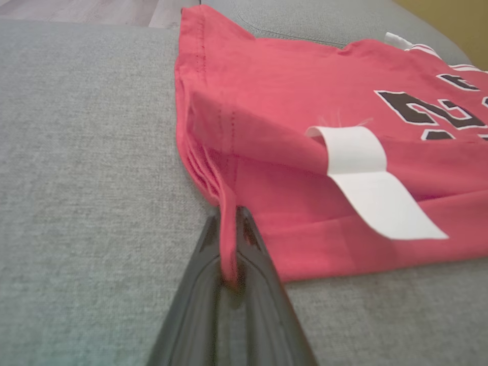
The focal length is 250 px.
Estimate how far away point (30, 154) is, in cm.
10.5
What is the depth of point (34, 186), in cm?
9.6
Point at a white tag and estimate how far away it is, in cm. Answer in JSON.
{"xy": [379, 197], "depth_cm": 9.0}
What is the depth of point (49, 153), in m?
0.107
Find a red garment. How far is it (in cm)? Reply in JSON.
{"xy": [264, 88], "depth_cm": 16.3}
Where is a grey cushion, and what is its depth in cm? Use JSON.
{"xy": [329, 22], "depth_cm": 42.5}
